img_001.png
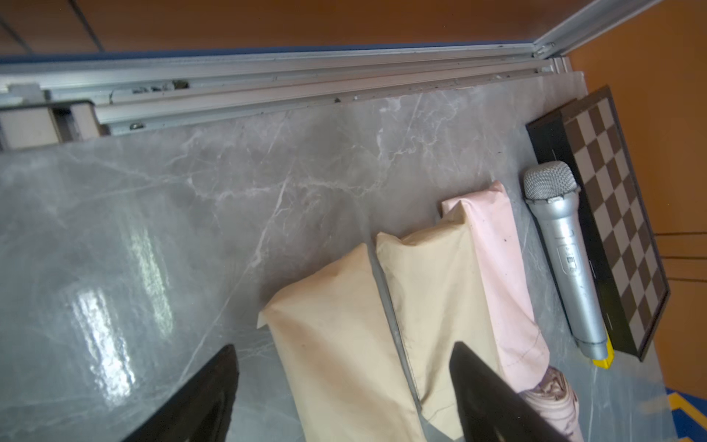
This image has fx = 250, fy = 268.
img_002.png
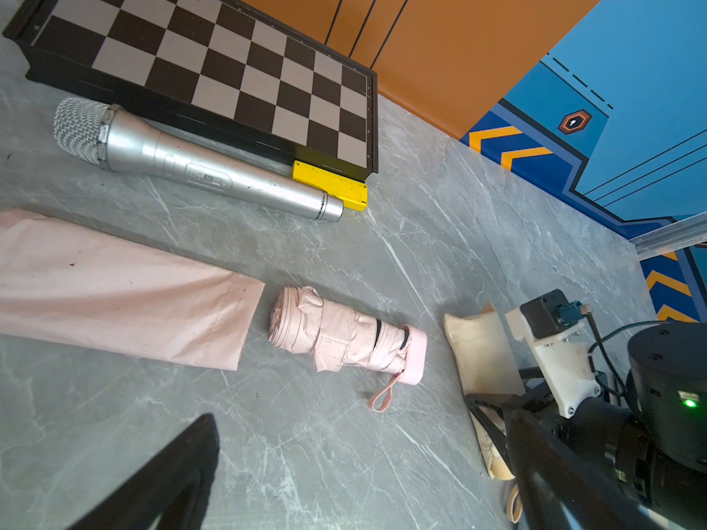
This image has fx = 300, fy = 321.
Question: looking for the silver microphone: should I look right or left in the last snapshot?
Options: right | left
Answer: left

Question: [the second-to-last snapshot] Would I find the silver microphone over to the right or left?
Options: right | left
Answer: right

